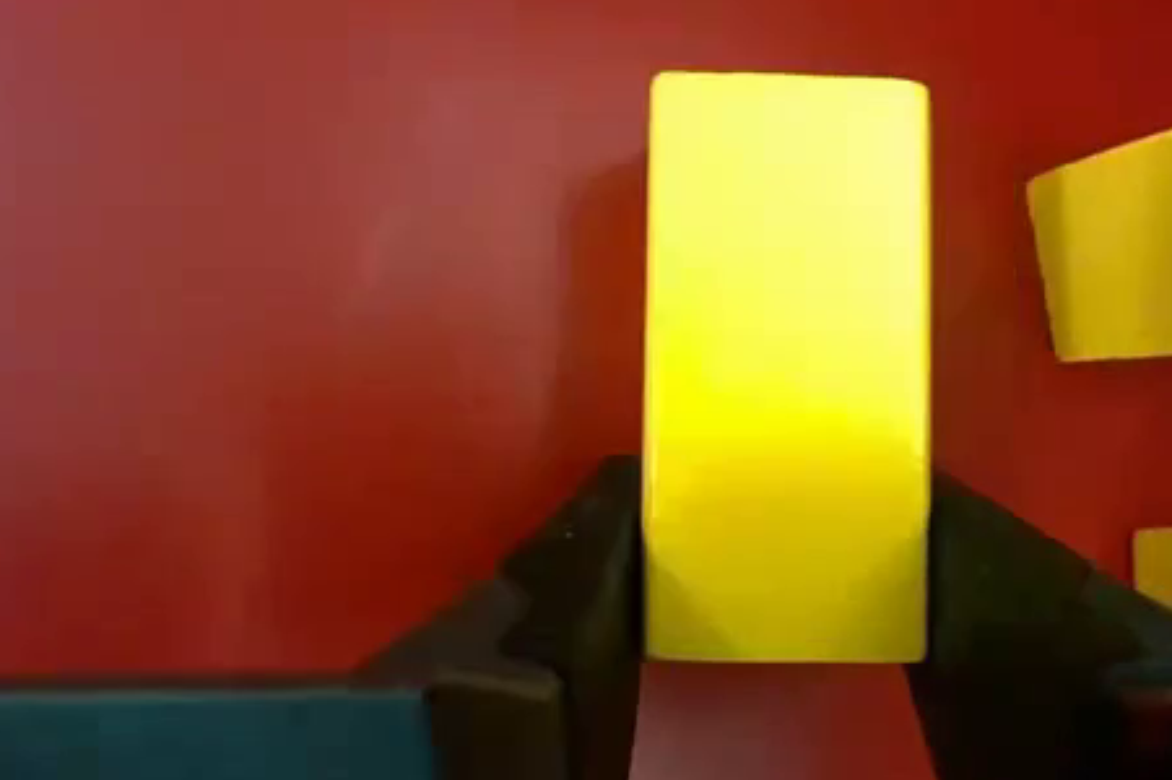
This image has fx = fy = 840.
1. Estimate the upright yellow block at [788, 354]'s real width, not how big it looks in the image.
Around 30 mm, I'd say.
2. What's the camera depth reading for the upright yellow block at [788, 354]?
The depth is 88 mm.
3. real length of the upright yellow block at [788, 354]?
It measures roughly 61 mm.
